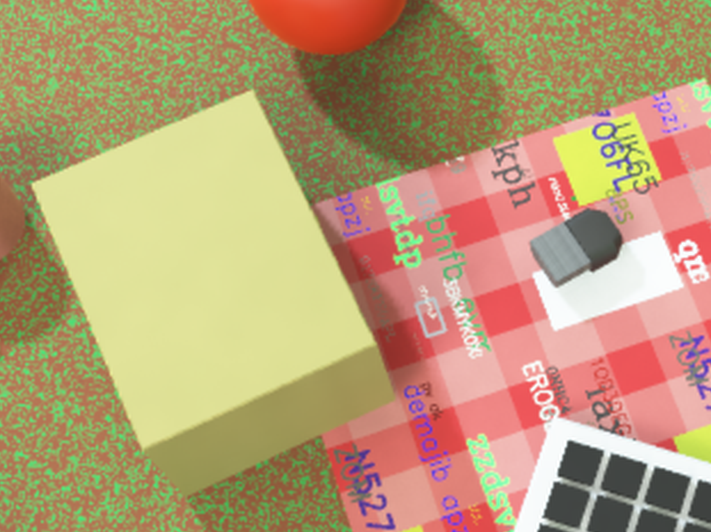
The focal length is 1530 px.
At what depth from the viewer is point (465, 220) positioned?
69.8 cm

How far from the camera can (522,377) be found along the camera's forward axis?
0.663 m

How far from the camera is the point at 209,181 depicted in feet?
2.109

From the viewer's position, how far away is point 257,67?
2.444 ft

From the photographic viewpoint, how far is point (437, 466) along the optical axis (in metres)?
0.652

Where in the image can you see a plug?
[577,245]

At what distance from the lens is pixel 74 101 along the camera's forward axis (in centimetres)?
75.0

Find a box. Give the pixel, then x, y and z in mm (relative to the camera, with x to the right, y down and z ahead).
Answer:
[213, 295], at (-56, 12, 622)
